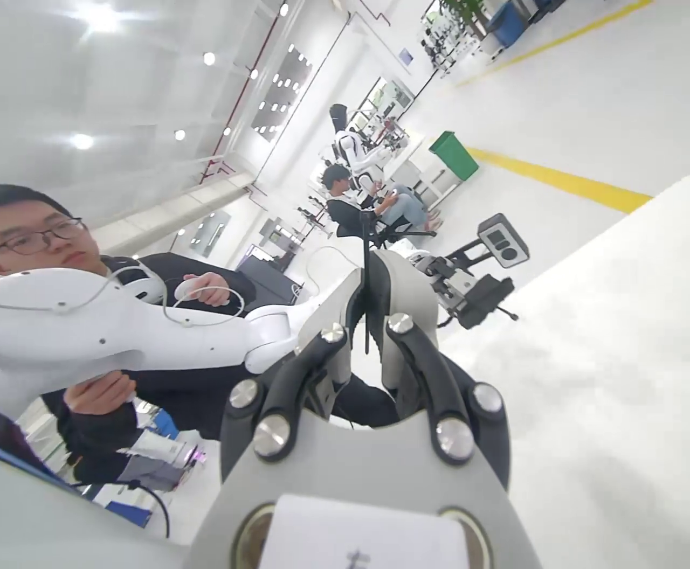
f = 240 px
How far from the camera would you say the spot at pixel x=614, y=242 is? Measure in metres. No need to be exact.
About 0.40 metres from the camera.
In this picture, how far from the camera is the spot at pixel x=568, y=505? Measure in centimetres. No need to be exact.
Depth: 27 centimetres.
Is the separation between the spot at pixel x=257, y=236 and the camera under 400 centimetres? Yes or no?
no
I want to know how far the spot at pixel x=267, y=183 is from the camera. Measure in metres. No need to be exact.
The camera is 6.37 metres from the spot at pixel x=267, y=183.
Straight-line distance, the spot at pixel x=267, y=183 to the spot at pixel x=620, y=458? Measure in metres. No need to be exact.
They're about 7.17 metres apart.
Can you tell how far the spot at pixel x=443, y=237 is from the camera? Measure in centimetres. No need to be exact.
That's 214 centimetres.
